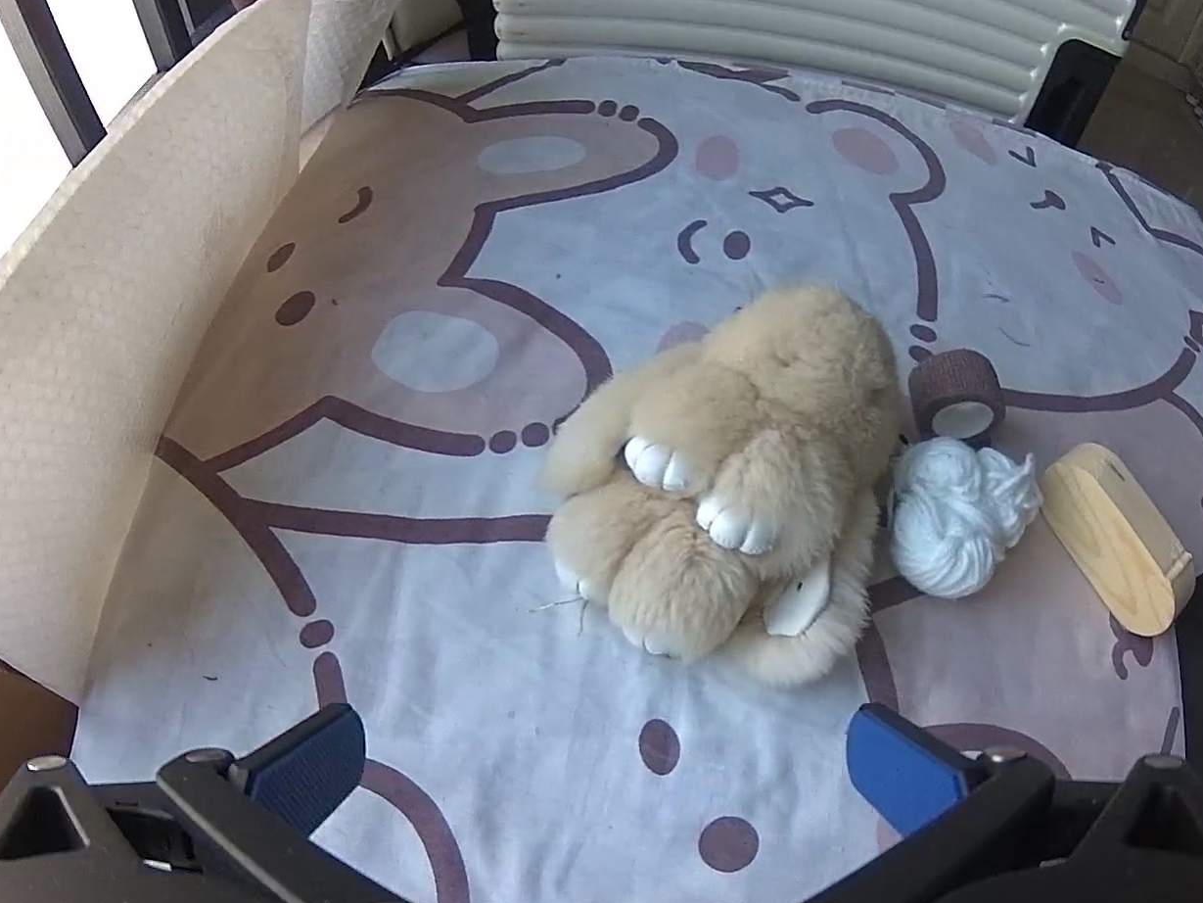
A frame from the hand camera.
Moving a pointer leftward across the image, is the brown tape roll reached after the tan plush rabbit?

no

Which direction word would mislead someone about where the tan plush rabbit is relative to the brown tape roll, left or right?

right

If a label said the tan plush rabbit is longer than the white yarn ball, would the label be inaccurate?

no

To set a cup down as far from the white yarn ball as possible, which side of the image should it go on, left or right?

left

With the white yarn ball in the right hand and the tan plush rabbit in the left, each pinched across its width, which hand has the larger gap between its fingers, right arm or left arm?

left arm

